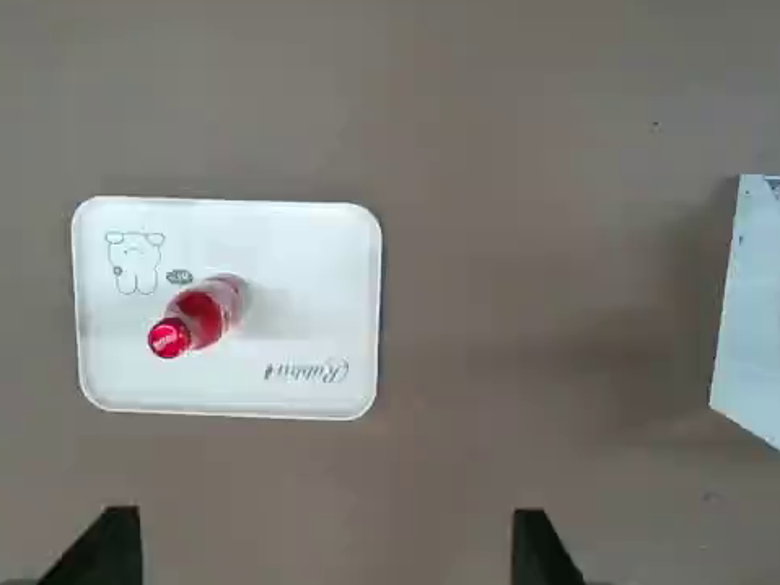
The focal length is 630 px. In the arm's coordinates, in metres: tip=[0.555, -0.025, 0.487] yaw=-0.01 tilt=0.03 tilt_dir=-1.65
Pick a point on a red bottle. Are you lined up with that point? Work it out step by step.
Red bottle: at (207, 308)
Spot straight below the gripper: (365, 288)
Error right in the picture ≈ -0.127 m
Error up in the picture ≈ -0.002 m
Picture right, in the arm's axes = (cos(yaw), sin(yaw)) = (cos(-0.01), sin(-0.01)) = (1.000, -0.010)
Picture up, in the arm's axes = (-sin(yaw), cos(yaw)) = (0.010, 1.000)
Move = error right · picture right + error up · picture up = -0.127 · (1.000, -0.010) + (-0.002) · (0.010, 1.000) = (-0.127, -0.001) m
Goal = tip + move = (0.555, -0.025) + (-0.127, -0.001) = (0.428, -0.026) m
Length of the move = √((-0.127)² + (-0.001)²) = 0.127 m
Lined up (within 0.02 m)? 0.127 ≥ 0.02, so no
